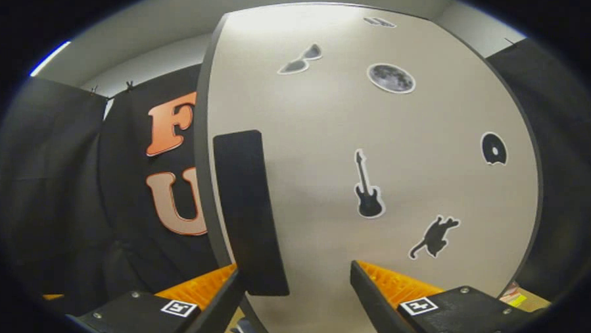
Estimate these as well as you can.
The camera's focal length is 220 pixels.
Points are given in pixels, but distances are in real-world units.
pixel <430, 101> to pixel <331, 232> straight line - 16.3 cm
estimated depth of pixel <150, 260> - 55.1 cm
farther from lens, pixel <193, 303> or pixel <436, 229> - Pixel <436, 229>
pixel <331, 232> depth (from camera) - 15.1 cm
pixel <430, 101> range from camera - 16.0 cm
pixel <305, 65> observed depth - 17.2 cm
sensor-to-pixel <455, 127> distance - 15.5 cm
